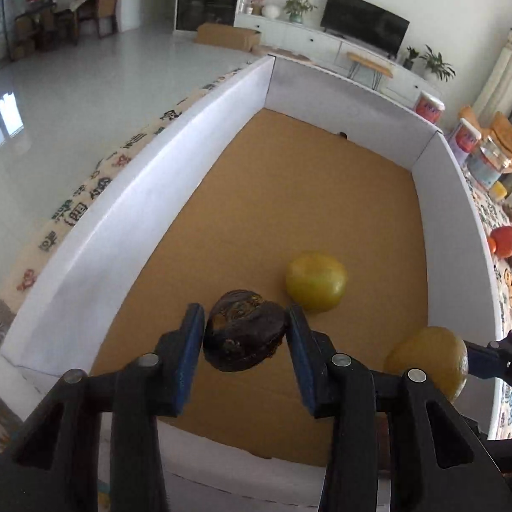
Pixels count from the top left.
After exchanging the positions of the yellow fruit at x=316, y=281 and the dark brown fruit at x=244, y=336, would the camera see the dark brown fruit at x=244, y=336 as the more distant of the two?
Yes.

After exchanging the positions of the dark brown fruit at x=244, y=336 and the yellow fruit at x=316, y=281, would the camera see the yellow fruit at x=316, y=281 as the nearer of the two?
Yes.

